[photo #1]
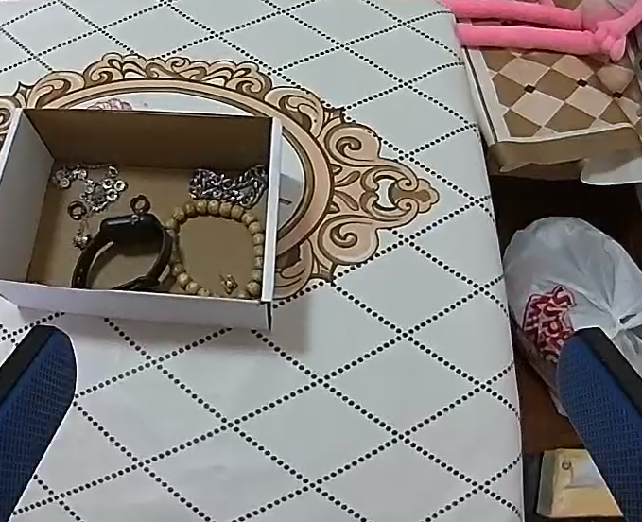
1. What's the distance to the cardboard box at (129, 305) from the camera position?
0.329 m
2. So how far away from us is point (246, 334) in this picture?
0.373 m
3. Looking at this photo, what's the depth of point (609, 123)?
0.707 m
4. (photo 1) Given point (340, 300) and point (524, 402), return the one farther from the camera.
point (524, 402)
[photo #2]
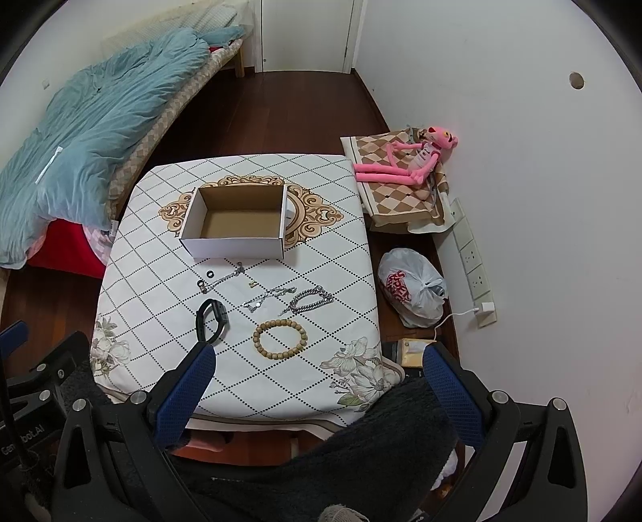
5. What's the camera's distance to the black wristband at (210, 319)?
0.383 m
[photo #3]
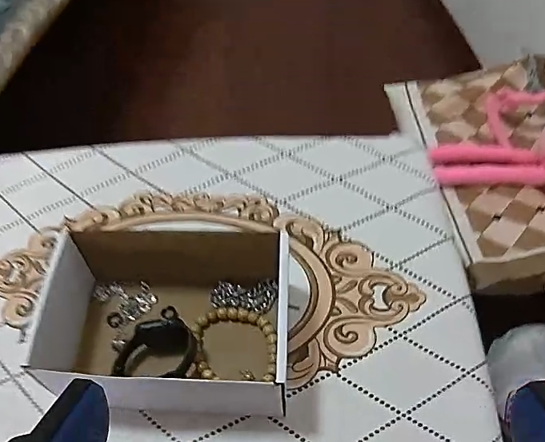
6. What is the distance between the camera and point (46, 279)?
0.336 m
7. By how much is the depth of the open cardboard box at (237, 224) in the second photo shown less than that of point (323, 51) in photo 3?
0.982 m
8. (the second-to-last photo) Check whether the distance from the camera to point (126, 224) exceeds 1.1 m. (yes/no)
no
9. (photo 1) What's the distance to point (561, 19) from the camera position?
0.751 m
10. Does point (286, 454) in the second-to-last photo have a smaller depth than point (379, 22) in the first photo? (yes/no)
no
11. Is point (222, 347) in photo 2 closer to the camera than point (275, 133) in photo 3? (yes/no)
yes
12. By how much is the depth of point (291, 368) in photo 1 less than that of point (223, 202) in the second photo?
0.087 m
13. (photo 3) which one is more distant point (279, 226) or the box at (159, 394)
point (279, 226)
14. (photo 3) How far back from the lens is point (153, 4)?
1.724 m
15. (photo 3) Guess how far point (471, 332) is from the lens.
0.371 m
